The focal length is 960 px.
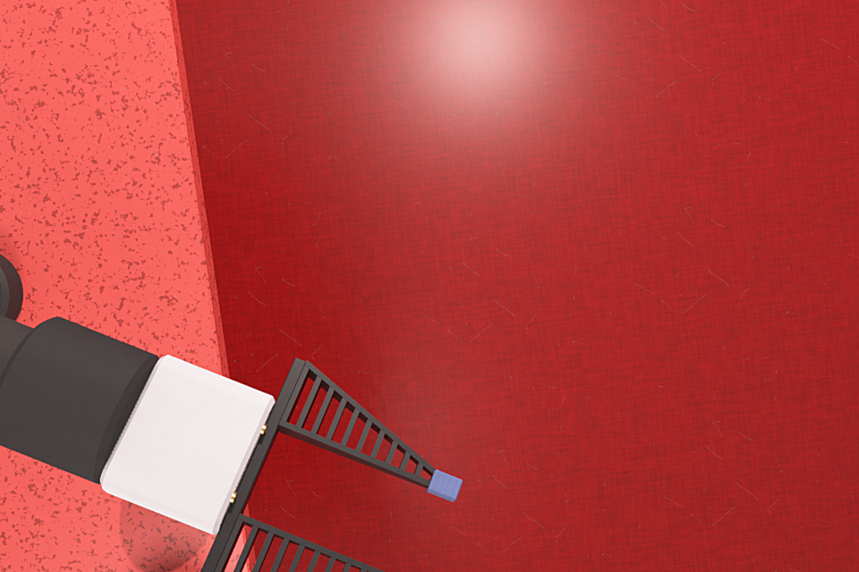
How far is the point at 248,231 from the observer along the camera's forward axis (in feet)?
4.939

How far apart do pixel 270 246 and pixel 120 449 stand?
1.085 m

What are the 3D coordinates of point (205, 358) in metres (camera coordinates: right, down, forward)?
(-0.190, 0.062, 0.810)

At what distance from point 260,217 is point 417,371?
34.6cm

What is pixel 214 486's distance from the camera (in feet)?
1.428

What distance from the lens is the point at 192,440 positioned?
44.1cm

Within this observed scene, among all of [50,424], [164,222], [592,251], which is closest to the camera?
[50,424]

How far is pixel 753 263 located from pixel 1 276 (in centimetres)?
112.6

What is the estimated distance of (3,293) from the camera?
775 millimetres

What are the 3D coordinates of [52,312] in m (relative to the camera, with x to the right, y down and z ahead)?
(-0.319, 0.022, 0.810)

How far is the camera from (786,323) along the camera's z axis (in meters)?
1.507

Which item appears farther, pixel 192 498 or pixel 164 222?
pixel 164 222

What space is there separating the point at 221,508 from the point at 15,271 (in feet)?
1.514

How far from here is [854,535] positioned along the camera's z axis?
4.964 ft

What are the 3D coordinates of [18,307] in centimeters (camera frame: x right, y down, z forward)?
(-34.3, 1.8, 79.8)

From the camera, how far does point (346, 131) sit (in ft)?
4.930

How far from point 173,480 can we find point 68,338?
0.266 ft

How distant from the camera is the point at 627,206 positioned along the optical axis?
150.4 centimetres

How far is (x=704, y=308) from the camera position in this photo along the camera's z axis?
1.507m

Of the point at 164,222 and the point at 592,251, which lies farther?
the point at 592,251

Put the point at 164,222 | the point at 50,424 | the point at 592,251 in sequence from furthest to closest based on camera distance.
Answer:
the point at 592,251, the point at 164,222, the point at 50,424

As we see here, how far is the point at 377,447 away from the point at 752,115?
121.8 cm

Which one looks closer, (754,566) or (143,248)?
(143,248)
